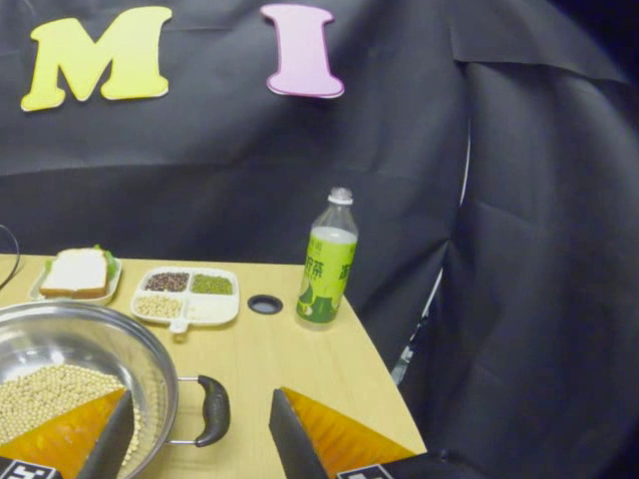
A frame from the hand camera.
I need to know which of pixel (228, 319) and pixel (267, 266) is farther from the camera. pixel (267, 266)
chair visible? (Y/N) N
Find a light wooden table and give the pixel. (331, 374)
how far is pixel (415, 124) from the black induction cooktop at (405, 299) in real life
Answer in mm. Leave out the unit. not in view
